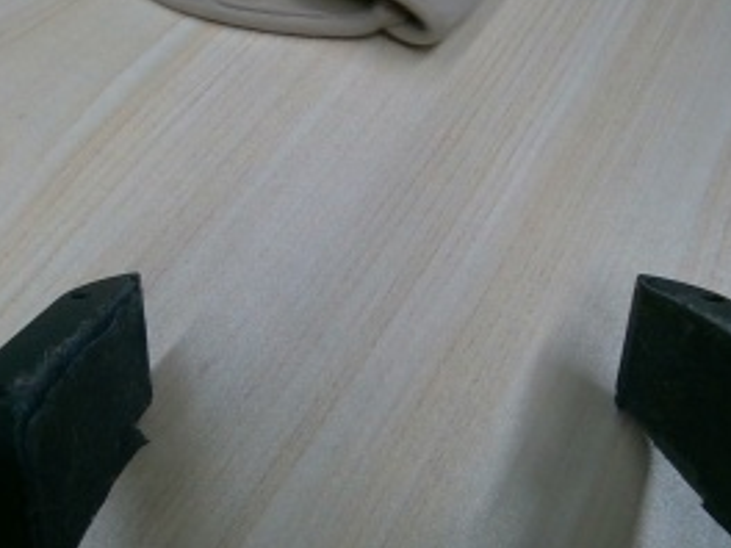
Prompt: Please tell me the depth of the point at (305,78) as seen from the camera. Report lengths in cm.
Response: 13.8 cm.

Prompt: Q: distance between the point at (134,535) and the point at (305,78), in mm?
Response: 100 mm.

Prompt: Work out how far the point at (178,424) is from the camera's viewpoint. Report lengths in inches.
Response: 3.9 in.

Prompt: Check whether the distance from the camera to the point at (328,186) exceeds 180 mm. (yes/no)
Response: No.

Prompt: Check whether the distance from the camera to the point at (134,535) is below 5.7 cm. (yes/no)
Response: No.

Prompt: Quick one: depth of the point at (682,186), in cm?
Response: 12.8 cm.

